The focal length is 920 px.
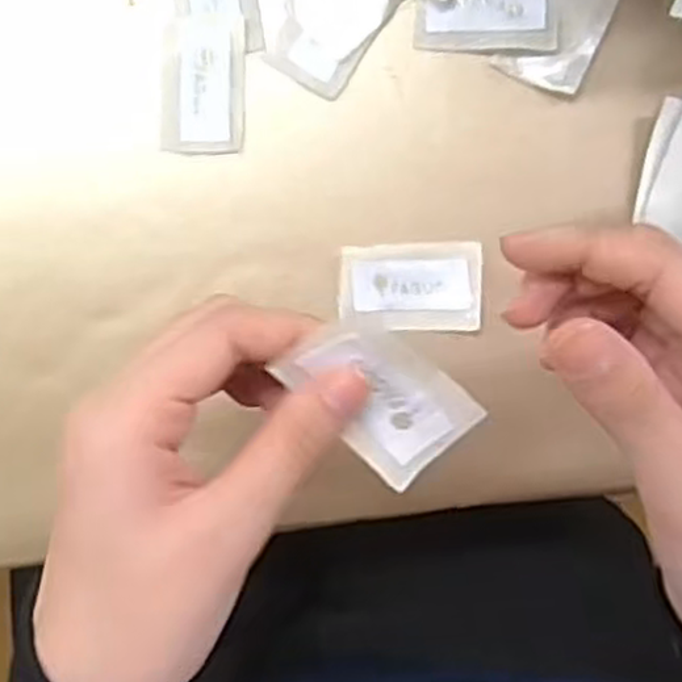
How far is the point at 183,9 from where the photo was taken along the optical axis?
0.354 meters

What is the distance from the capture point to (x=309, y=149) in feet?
1.193

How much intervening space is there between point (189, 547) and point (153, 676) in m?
0.034

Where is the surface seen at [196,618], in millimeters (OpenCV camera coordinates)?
(-38, 71, 241)

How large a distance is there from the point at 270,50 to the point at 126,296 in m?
0.115

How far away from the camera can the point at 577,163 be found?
1.212 feet

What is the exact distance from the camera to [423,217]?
371mm

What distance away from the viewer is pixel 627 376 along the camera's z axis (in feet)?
0.759

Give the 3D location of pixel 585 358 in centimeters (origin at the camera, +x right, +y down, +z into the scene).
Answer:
(5.8, 0.3, 23.1)

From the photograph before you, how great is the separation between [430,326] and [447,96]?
92 millimetres

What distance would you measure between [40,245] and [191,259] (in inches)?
2.50

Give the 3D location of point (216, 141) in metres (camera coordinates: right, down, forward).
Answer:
(-0.050, -0.080, 0.358)

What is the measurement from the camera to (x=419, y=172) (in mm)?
369

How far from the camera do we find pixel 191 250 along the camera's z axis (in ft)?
1.196

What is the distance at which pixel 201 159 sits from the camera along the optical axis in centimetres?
36.0

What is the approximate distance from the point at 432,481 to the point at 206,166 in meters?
0.155

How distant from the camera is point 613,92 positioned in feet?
1.200

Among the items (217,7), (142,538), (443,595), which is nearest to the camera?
(142,538)

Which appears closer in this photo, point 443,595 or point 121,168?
point 121,168

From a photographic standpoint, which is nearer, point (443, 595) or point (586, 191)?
point (586, 191)

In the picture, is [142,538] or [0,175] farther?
[0,175]

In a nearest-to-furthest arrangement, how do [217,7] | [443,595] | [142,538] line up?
1. [142,538]
2. [217,7]
3. [443,595]

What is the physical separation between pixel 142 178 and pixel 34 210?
0.155ft
